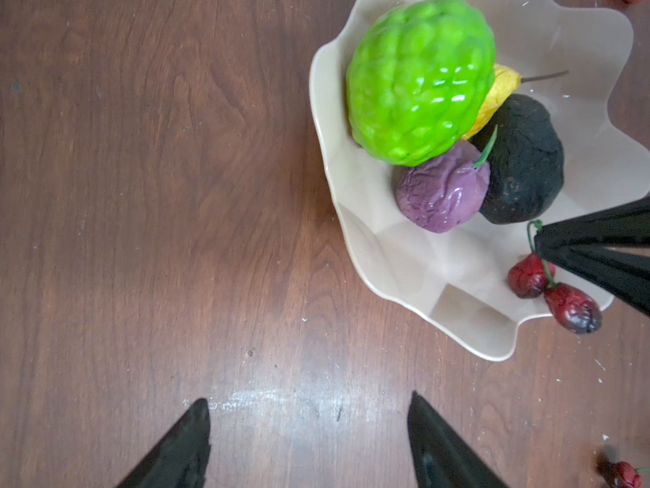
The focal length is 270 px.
Pixel 629,48 — depth? Roughly is fine. 20cm
If I drew a straight line from pixel 629,48 to pixel 488,431, how long would it be? Roughly is fine. 29cm
From the camera, how far is pixel 379,90? Roughly is fine. 14cm
Depth of pixel 40,149 from the viewer? Roughly is fine. 16cm
